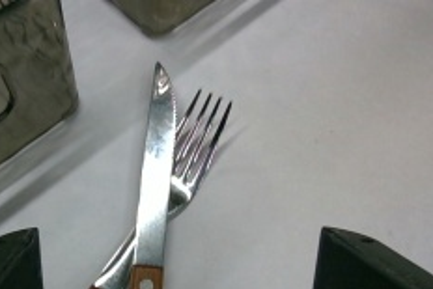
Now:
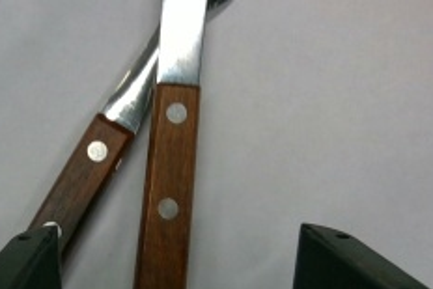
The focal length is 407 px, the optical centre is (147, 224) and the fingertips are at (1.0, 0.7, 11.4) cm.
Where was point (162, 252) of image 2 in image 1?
out of view
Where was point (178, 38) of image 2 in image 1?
[148, 232]
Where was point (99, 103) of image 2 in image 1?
[94, 277]
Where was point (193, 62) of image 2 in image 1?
[158, 250]
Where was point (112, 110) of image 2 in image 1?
[102, 283]
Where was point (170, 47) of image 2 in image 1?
[143, 239]
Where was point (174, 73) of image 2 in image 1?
[145, 257]
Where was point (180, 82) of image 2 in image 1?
[149, 264]
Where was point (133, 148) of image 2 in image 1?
out of view
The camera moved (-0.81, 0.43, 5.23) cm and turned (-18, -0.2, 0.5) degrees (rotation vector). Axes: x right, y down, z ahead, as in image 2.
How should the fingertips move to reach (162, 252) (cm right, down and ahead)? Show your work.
Same point in image 1: out of view, so can't triangulate
Estimated depth ≈ 11.5 cm
Right of the camera = (x - centre x) × depth / focal length = (162 - 147) × 11.5 / 407 = 0.4 cm
Down from the camera = (y - centre y) × depth / focal length = (252 - 224) × 11.5 / 407 = 0.8 cm
Offset = (right, down, depth) - fingertips = (0.4, 0.8, 11.5) - (1.0, 0.7, 11.4) = (-0.6, 0.1, 0.1) cm
Between the fingers? yes
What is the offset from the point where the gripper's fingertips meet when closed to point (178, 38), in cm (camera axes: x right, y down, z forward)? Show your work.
Same point in image 1: (148, 232)
Lens distortion: small
With the camera's turn undone = (148, 232) rotated by (18, 0.2, -0.5) degrees = (149, 101)
Disparity in y = 101 - 38 = 63 px
Pixels from centre = 101 - 224 = -123 px
Depth = (focal length × move down - pixels from centre × move ahead) / disparity = (407 × 0.43 - (-123) × 5.23) / 63 = (175.01 - (-643.29)) / 63 = 818.3 / 63 = 13.0 cm
Right of the camera = (x - centre x) × depth / focal length = (178 - 147) × 13.0 / 407 = 1.0 cm
Down from the camera = (y - centre y) × depth / focal length = (38 - 224) × 13.0 / 407 = -5.9 cm
Offset = (right, down, depth) - fingertips = (1.0, -5.9, 13.0) - (1.0, 0.7, 11.4) = (0.0, -6.6, 1.6) cm
Between the fingers? no
